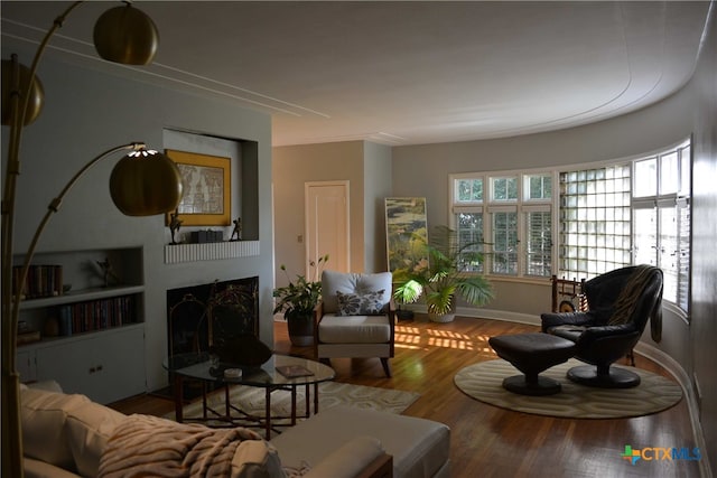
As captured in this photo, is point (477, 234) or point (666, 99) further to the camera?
point (477, 234)

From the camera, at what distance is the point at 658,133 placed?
17.8 ft

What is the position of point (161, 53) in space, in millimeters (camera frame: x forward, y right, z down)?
(3670, -1318, -1246)

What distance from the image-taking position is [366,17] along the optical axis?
3.03 metres

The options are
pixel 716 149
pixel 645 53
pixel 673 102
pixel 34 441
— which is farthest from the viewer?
pixel 673 102

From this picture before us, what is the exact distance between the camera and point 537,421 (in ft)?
12.6

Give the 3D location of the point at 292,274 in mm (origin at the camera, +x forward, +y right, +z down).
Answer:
(8047, -963, 527)

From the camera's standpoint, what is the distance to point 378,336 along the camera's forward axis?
4906 millimetres

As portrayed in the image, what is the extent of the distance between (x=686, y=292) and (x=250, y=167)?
427 centimetres

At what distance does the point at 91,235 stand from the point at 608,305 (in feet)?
14.5

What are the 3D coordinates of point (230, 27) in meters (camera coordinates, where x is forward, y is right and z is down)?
(3.18, -0.74, -1.23)

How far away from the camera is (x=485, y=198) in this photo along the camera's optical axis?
7.73 meters

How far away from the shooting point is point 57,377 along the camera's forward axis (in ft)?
12.6

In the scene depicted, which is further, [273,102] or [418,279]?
[418,279]

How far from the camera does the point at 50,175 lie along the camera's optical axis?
3797mm

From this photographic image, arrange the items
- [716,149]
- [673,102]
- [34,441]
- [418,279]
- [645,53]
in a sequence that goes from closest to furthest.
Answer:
[34,441]
[716,149]
[645,53]
[673,102]
[418,279]

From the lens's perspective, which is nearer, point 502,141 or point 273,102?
point 273,102

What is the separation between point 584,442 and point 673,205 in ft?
8.68

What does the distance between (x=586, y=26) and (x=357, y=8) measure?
1.39m

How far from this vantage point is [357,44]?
3.48m

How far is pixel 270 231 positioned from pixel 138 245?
1644 millimetres

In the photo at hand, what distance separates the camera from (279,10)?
2924mm

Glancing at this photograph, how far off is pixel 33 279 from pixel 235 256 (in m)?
1.95
